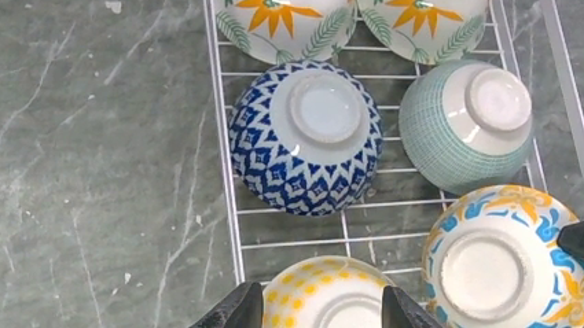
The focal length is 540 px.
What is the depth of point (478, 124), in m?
0.39
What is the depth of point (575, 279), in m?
0.33
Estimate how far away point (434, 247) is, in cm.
36.2
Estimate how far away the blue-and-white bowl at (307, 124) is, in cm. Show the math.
Physical size ≈ 10.6 cm
Edges: (305, 61), (305, 214)
Size in pixels = 214 − 61 = 153 px
Distance from the camera = focal length × physical size ÷ size in pixels = 540 × 10.6 ÷ 153 = 37.4 cm
